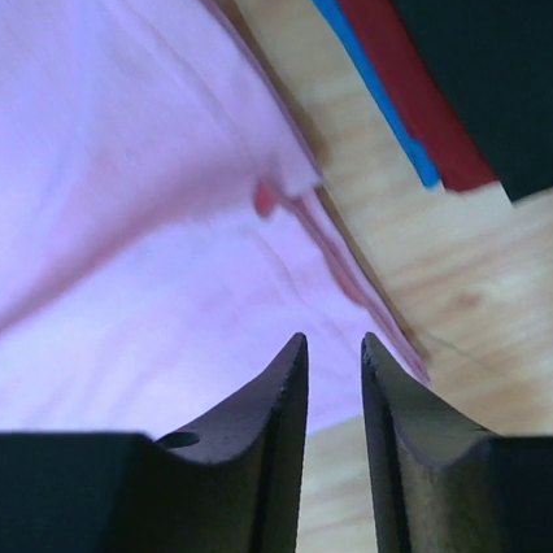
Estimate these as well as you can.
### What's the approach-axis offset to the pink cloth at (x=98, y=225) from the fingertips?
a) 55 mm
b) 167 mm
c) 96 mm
a) 55 mm

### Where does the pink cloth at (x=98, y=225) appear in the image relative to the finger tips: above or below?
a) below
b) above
b) above

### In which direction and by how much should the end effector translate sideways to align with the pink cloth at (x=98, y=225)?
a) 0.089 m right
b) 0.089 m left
b) 0.089 m left

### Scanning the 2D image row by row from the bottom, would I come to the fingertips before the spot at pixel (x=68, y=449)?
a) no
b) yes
a) no

